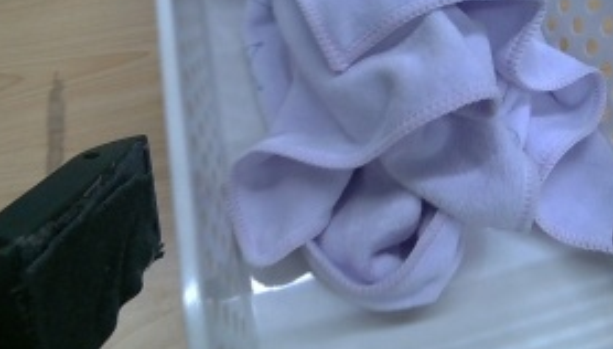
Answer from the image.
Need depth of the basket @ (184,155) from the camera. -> around 16.3 cm
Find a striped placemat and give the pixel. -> striped placemat not found
